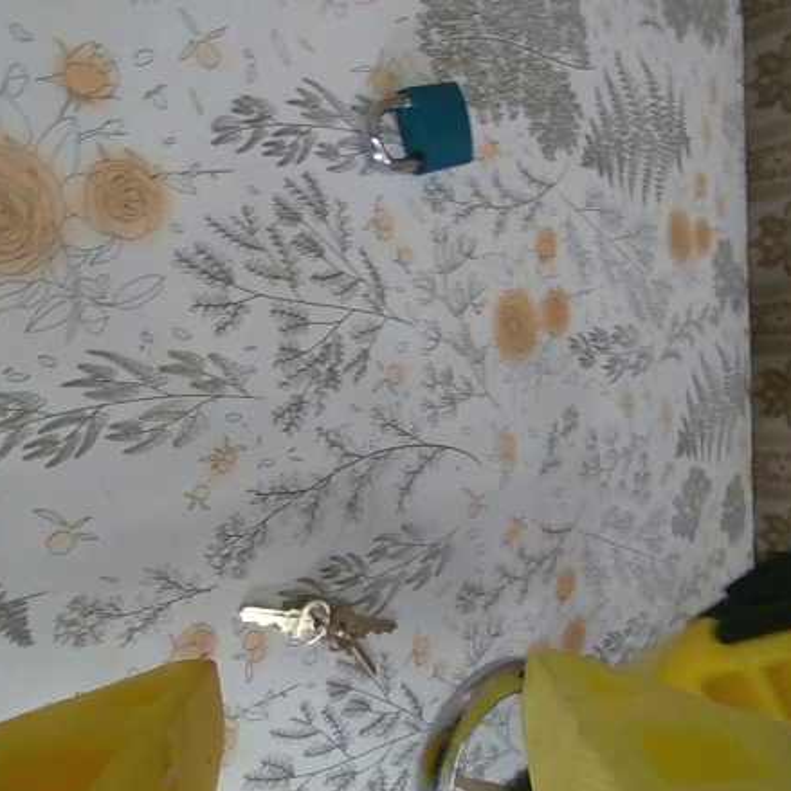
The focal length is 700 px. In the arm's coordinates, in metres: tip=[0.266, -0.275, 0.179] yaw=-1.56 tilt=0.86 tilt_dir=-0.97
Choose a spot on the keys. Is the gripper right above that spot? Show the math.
Keys: at (316, 624)
Where the gripper would land: (1, 546)
Gap right in the image ≈ 0.119 m
Gap up in the image ≈ -0.048 m
Image right, in the arm's axes = (cos(yaw), sin(yaw)) = (cos(-1.56), sin(-1.56)) = (0.011, -1.000)
Image up, in the arm's axes = (-sin(yaw), cos(yaw)) = (1.000, 0.011)
Move = gap right × image right + gap up × image up = 0.119 × (0.011, -1.000) + (-0.048) × (1.000, 0.011) = (-0.047, -0.120) m
Target = tip + move = (0.266, -0.275) + (-0.047, -0.120) = (0.219, -0.395) m
Length of the move = √((-0.047)² + (-0.120)²) = 0.129 m
Lined up (within 0.02 m)? 0.129 ≥ 0.02, so no
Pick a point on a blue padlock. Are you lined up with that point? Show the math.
Blue padlock: at (426, 130)
Where the gripper would land: (1, 546)
Gap right in the image ≈ 0.172 m
Gap up in the image ≈ 0.165 m
Image right, in the arm's axes = (cos(yaw), sin(yaw)) = (cos(-1.56), sin(-1.56)) = (0.011, -1.000)
Image up, in the arm's axes = (-sin(yaw), cos(yaw)) = (1.000, 0.011)
Move = gap right × image right + gap up × image up = 0.172 × (0.011, -1.000) + 0.165 × (1.000, 0.011) = (0.167, -0.170) m
Target = tip + move = (0.266, -0.275) + (0.167, -0.170) = (0.433, -0.445) m
Length of the move = √(0.167² + (-0.170)²) = 0.238 m
Lined up (within 0.02 m)? 0.238 ≥ 0.02, so no
